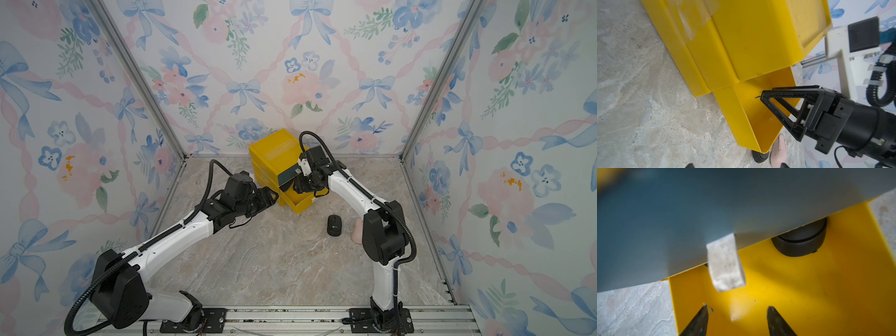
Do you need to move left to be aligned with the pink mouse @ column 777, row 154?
Nope
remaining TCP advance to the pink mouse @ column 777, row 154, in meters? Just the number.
0.229
